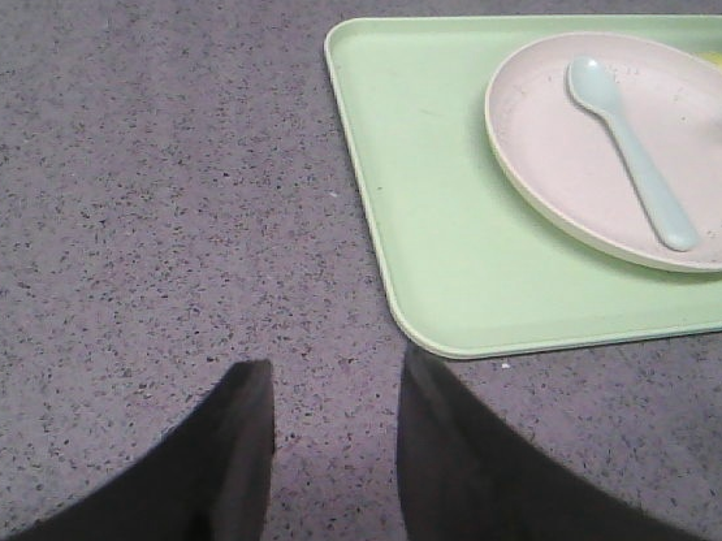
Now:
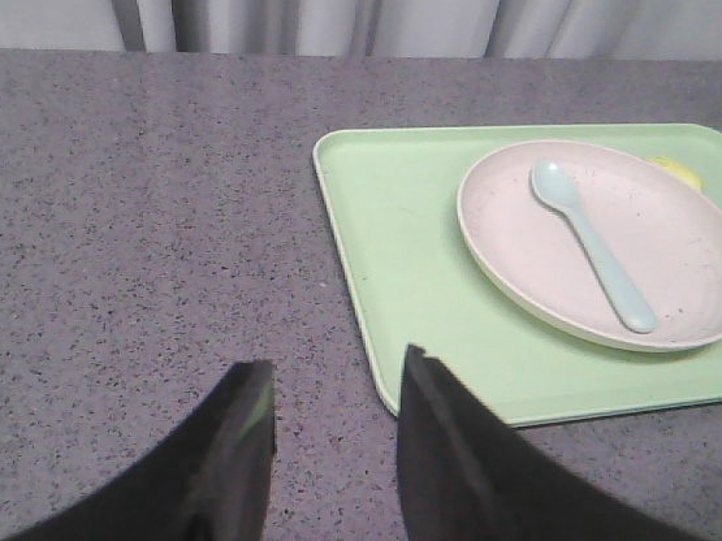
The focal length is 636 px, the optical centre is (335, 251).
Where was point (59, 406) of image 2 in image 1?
[49, 322]
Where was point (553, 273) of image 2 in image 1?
[586, 184]
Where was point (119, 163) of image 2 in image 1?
[108, 54]
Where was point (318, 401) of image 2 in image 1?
[326, 320]
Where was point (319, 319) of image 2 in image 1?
[329, 232]
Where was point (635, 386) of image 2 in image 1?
[669, 309]
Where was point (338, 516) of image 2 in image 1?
[347, 442]
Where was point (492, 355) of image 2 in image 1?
[516, 274]
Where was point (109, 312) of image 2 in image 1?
[102, 222]
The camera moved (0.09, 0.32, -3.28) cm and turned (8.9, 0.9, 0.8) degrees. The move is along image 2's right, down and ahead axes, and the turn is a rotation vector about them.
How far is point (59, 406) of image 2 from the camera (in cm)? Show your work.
Match in image 1: (49, 322)
Lens distortion: small
Without the rotation = (49, 322) rotated by (-8.9, -0.9, -0.8) degrees = (30, 430)
Parallax in x = 30 - 59 = -29 px
Pixels from centre = 30 - 335 = -305 px
Depth = (focal length · move right - pixels from centre · move ahead) / parallax = (636 · 0.09 - (-305) · (-3.28)) / (-29) = (57.24 - 1000.4) / (-29) = -943.16 / (-29) = 32.5 cm
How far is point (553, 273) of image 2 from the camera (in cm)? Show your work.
Match in image 1: (586, 184)
Lens distortion: small
Without the rotation = (586, 184) rotated by (-8.9, -0.9, -0.8) degrees = (573, 280)
Parallax in x = 573 - 553 = 20 px
Pixels from centre = 573 - 335 = 238 px
Depth = (focal length · move right - pixels from centre · move ahead) / parallax = (636 · 0.09 - 238 · (-3.28)) / 20 = (57.24 - (-780.64)) / 20 = 837.88 / 20 = 41.9 cm
